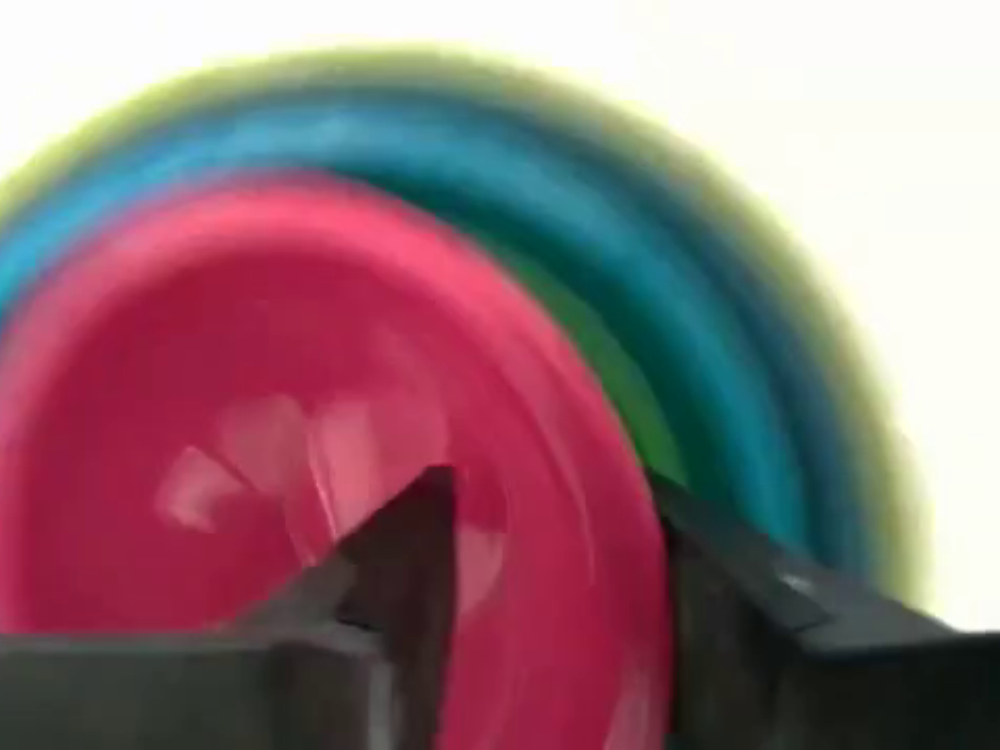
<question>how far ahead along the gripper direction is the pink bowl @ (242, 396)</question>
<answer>That'd be 0.011 m.</answer>
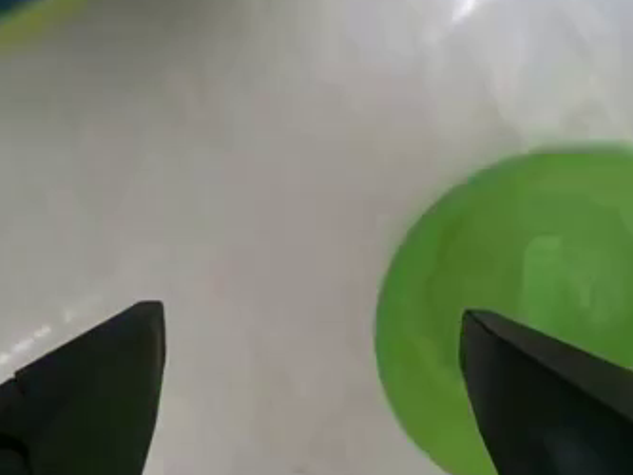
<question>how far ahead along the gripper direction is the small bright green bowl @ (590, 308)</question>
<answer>That'd be 0.087 m.</answer>
